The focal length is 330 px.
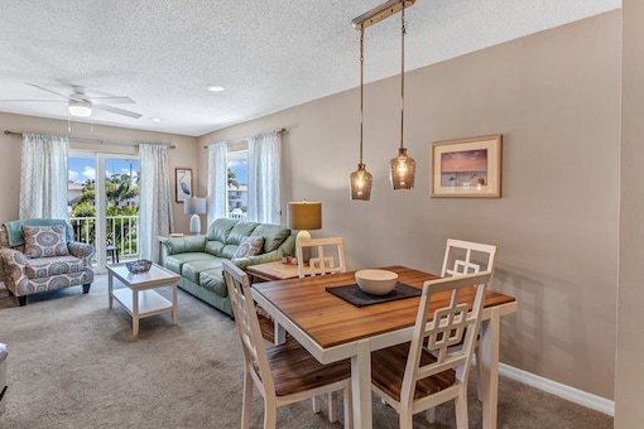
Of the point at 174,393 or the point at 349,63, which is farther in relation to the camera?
the point at 349,63

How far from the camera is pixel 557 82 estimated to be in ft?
7.46

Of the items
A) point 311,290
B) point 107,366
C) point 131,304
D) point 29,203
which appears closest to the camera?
point 311,290

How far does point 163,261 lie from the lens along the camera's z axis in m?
5.14

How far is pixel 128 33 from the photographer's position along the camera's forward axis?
219 centimetres

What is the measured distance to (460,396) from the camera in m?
1.68

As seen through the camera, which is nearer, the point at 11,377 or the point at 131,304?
the point at 11,377

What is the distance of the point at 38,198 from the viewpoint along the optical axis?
14.9 ft

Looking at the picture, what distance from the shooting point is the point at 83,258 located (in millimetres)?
4194

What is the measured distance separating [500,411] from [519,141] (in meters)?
1.82

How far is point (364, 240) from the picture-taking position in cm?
357

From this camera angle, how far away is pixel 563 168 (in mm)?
2285

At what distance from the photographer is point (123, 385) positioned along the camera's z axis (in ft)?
7.55

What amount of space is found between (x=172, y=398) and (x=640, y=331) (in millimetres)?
2476

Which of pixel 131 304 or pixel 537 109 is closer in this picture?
pixel 537 109

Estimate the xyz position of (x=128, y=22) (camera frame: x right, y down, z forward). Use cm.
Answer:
(-129, -128, 204)

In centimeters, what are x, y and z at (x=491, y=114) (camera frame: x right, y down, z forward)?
(129, -77, 257)

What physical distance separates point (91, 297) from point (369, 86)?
14.3 ft

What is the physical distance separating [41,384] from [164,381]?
0.87 meters

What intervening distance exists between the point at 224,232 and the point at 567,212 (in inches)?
163

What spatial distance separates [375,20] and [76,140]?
5.10m

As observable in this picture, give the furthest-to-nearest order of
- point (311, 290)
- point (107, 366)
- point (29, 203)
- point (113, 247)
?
point (113, 247) > point (29, 203) > point (107, 366) > point (311, 290)

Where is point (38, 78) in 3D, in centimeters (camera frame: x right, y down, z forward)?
(-283, -135, 302)
